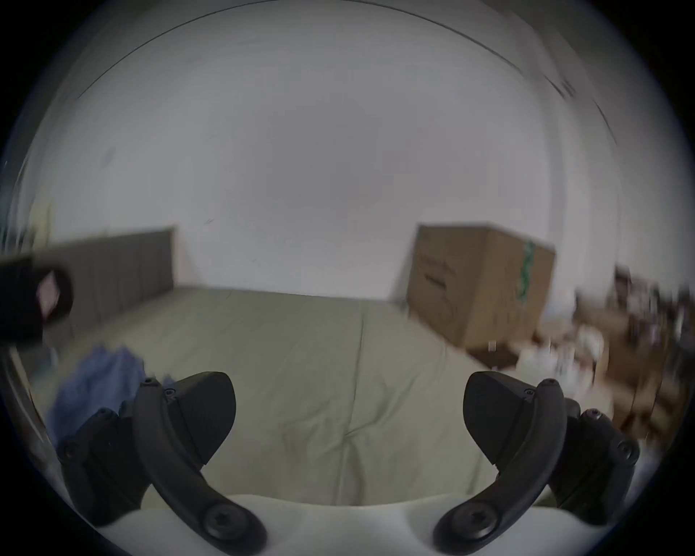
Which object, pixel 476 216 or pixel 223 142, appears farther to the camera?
pixel 476 216

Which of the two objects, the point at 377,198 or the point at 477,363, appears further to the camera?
the point at 377,198

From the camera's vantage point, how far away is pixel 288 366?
1.780ft

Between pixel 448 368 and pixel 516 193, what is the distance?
148.9 centimetres

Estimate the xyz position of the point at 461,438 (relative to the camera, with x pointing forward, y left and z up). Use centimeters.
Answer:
(28.7, -23.0, -32.3)

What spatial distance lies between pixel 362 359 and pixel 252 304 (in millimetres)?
683

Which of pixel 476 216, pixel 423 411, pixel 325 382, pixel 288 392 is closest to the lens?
pixel 423 411

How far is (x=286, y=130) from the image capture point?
3.127 ft

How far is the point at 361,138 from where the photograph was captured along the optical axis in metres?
1.008

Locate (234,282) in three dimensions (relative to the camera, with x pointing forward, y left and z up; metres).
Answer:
(1.109, 0.676, -0.027)

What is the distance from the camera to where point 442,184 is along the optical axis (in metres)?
1.109

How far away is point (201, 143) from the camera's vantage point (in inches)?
35.10

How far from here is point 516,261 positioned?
61.1cm

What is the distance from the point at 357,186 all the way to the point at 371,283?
1.856 ft

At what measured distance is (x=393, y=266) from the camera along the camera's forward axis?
1203mm

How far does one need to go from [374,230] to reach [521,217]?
4.099 feet

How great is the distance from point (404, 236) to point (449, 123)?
34.20 inches

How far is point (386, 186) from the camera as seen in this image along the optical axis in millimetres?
1091

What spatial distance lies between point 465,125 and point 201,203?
1.803 meters

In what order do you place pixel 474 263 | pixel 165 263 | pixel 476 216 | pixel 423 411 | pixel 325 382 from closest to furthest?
pixel 423 411 → pixel 325 382 → pixel 474 263 → pixel 165 263 → pixel 476 216

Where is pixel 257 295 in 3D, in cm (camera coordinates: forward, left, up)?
(114.5, 53.5, -10.0)

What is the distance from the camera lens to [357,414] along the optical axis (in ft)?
1.260

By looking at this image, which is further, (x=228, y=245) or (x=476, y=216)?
(x=476, y=216)
